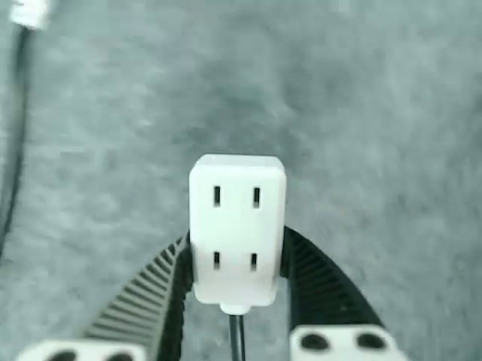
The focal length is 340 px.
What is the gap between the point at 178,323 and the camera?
9.5 centimetres

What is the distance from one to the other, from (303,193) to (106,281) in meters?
0.10

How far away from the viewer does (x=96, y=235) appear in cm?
15.4

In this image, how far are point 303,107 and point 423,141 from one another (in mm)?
53

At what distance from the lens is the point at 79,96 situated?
134 mm

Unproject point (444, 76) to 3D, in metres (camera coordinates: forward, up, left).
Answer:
(0.134, 0.040, -0.082)

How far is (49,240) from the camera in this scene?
15.1cm

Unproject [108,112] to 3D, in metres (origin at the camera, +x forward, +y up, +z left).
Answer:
(0.137, 0.026, 0.050)

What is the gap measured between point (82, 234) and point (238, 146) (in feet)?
0.26

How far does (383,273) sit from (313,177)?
62 mm

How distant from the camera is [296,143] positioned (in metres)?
0.14

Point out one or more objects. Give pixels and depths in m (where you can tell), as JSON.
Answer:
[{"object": "black cord", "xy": [16, 112]}, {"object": "white outlet block", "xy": [235, 219], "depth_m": 0.107}, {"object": "loose white two-prong plug", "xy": [28, 11]}]

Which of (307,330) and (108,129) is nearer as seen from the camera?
(307,330)

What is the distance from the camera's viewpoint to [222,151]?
0.14 metres

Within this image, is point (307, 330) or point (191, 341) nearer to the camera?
point (307, 330)

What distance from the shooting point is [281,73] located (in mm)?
133

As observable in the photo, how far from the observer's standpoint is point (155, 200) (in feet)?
0.49
